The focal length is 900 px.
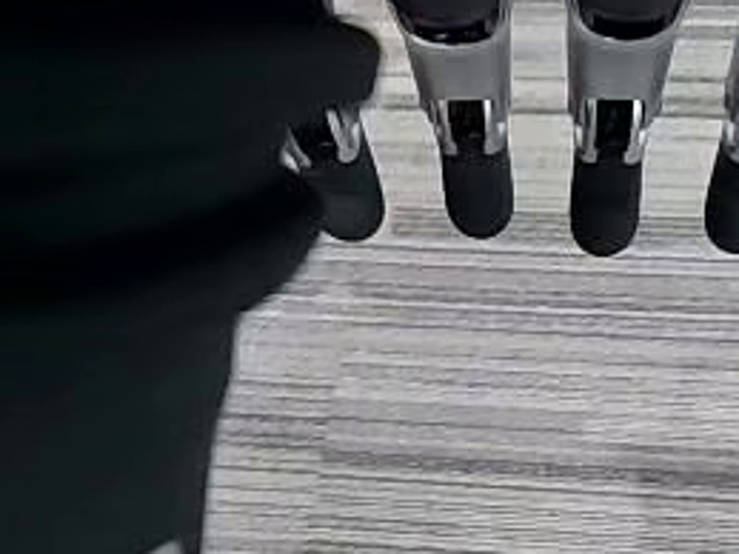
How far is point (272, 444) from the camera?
2.195ft

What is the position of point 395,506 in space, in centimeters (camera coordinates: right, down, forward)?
(1.5, 16.2, 62.6)

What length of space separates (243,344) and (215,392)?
2.130ft

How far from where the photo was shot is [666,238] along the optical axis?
68.7 centimetres

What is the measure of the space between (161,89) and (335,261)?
0.678 metres

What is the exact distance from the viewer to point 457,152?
187 mm

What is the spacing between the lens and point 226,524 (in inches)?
25.52

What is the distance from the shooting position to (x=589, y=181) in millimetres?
206

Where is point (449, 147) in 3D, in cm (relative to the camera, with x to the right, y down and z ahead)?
(1.6, -2.5, 18.5)

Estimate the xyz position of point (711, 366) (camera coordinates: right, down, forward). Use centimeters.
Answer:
(24.9, 6.2, 62.7)

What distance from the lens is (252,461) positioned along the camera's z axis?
2.185 ft

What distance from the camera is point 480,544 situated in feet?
1.966

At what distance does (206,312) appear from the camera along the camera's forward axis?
64mm

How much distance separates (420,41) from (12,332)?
117 millimetres

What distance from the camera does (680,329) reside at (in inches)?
25.43

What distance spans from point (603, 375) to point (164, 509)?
1.987 ft

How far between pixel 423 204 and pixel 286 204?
2.223 ft

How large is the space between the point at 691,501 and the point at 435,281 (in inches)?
10.24
